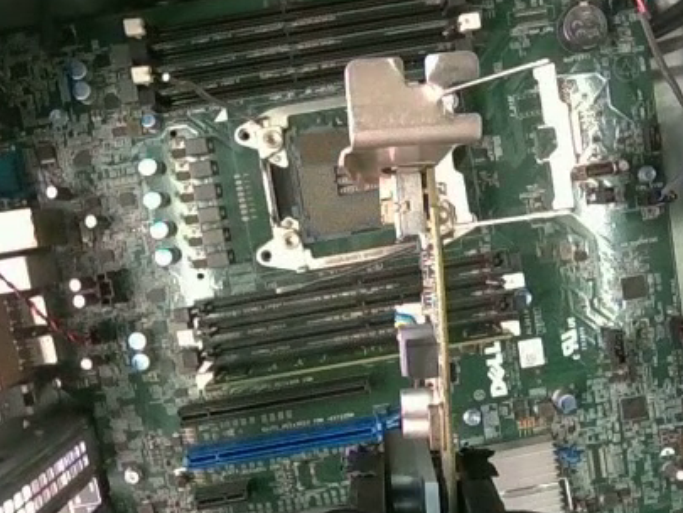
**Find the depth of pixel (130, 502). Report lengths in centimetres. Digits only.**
32.1

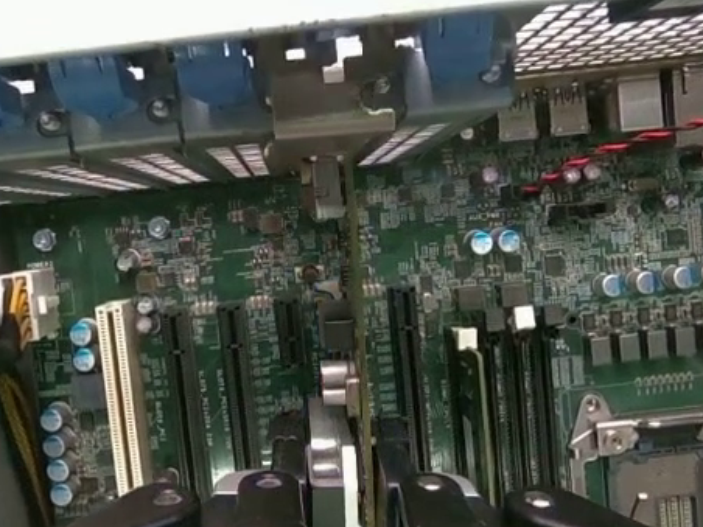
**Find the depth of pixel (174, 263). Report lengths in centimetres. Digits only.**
21.7

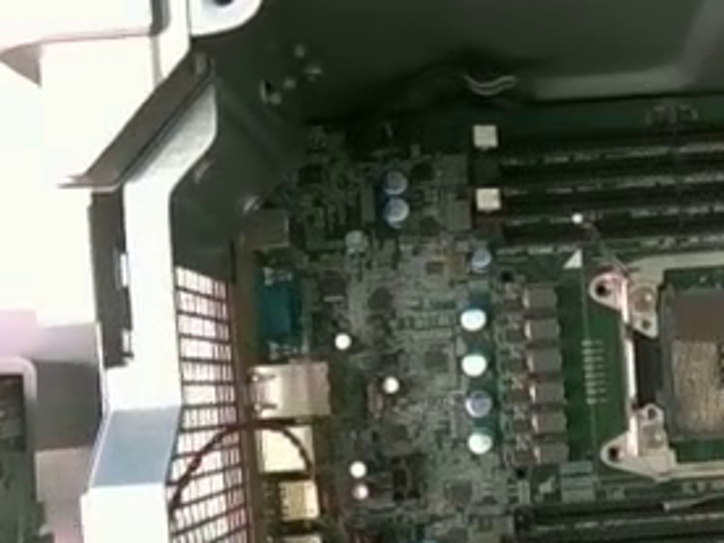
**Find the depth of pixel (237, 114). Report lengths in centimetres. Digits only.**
25.1

